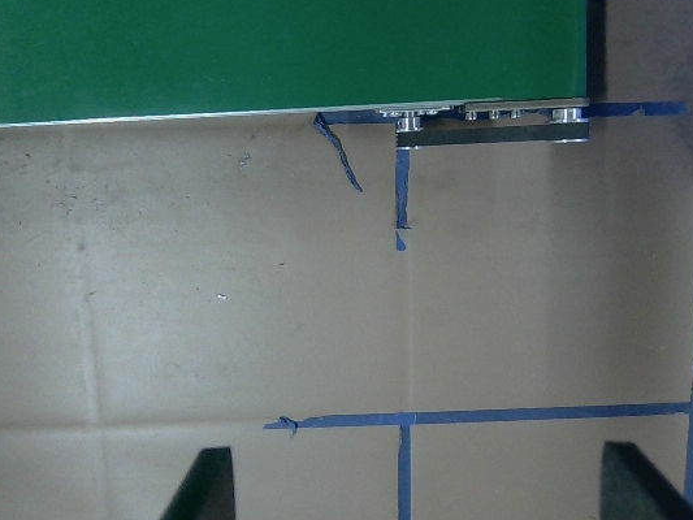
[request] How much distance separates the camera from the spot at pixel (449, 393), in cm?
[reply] about 48.5 cm
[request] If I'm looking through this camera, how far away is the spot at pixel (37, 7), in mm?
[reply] about 368 mm
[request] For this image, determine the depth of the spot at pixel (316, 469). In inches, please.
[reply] about 19.6 in
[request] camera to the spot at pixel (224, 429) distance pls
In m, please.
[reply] about 0.493 m
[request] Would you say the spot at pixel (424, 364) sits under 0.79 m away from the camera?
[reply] yep
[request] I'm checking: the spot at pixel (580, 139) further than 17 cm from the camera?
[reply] yep
